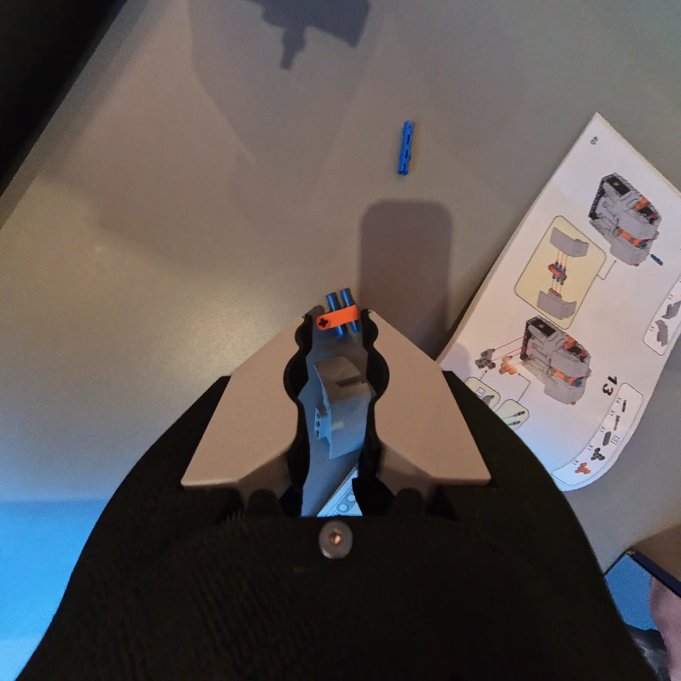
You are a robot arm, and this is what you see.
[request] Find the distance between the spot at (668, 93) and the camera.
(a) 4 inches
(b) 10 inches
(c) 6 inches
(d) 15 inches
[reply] c
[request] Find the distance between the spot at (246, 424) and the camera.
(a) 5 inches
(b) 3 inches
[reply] b
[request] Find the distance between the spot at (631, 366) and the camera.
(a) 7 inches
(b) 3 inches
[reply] a
